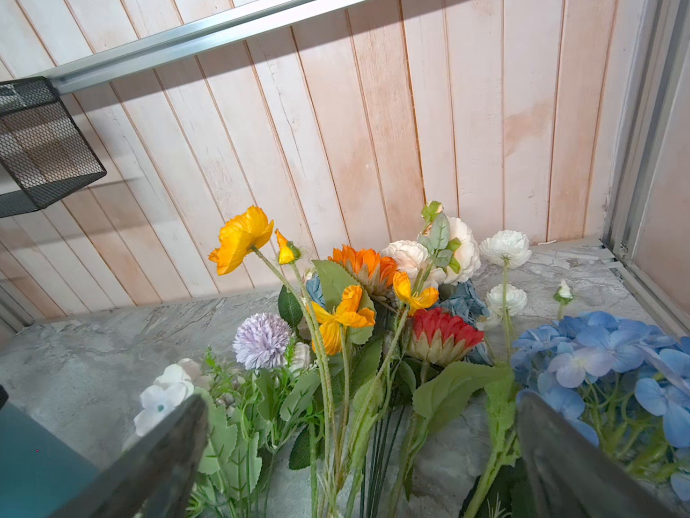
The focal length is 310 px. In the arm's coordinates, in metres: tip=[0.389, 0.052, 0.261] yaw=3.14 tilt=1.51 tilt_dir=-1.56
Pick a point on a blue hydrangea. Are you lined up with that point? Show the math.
Blue hydrangea: pixel (651, 383)
Where the gripper would land, going straight down: below the picture
Error right in the picture ≈ 0.164 m
Error up in the picture ≈ 0.070 m
Picture right, in the arm's axes = (cos(yaw), sin(yaw)) = (cos(3.14), sin(3.14)) = (-1.000, 0.002)
Picture up, in the arm's axes = (-sin(yaw), cos(yaw)) = (-0.002, -1.000)
Move = error right * picture right + error up * picture up = 0.164 * (-1.000, 0.002) + 0.070 * (-0.002, -1.000) = (-0.164, -0.070) m
Target = tip + move = (0.389, 0.052) + (-0.164, -0.070) = (0.225, -0.018) m
Distance to move = sqrt((-0.164)^2 + (-0.070)^2) = 0.178 m
Lined up (within 0.02 m)? 0.178 >= 0.02, so no
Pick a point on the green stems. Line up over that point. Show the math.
Green stems: pixel (344, 418)
Where the gripper would land, going straight down: below the picture
Error right in the picture ≈ -0.050 m
Error up in the picture ≈ 0.096 m
Picture right, in the arm's axes = (cos(yaw), sin(yaw)) = (cos(3.14), sin(3.14)) = (-1.000, 0.002)
Picture up, in the arm's axes = (-sin(yaw), cos(yaw)) = (-0.002, -1.000)
Move = error right * picture right + error up * picture up = -0.050 * (-1.000, 0.002) + 0.096 * (-0.002, -1.000) = (0.050, -0.096) m
Target = tip + move = (0.389, 0.052) + (0.050, -0.096) = (0.439, -0.044) m
Distance to move = sqrt(0.050^2 + (-0.096)^2) = 0.108 m
Lined up already (within 0.02 m)? 0.108 >= 0.02, so no
